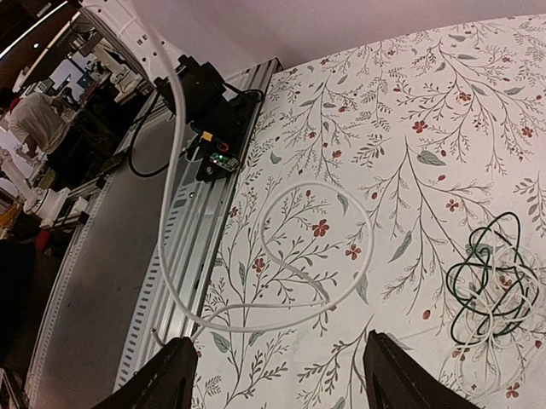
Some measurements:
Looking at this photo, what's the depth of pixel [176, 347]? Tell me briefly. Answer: Estimated at 85 millimetres.
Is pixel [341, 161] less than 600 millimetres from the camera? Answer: Yes
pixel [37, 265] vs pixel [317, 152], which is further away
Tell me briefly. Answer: I think pixel [37, 265].
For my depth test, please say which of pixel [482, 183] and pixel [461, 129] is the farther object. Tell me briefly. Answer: Pixel [461, 129] is deeper.
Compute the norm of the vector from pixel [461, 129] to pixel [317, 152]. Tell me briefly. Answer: They're about 175 millimetres apart.
